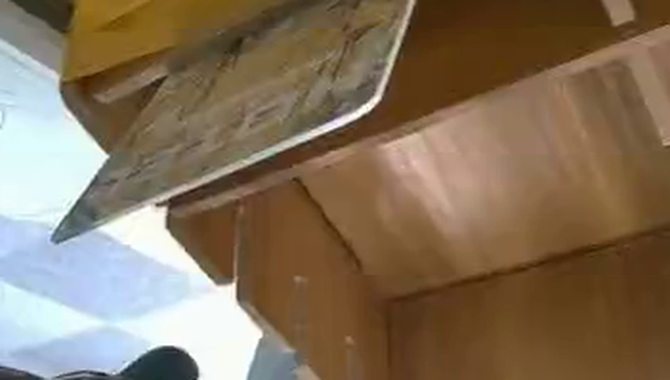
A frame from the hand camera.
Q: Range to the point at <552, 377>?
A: about 21.8 centimetres
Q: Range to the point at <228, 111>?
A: about 12.3 centimetres
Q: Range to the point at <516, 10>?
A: about 15.2 centimetres
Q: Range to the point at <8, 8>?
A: about 21.0 centimetres
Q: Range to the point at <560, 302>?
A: about 22.7 centimetres
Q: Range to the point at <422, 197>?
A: about 22.8 centimetres
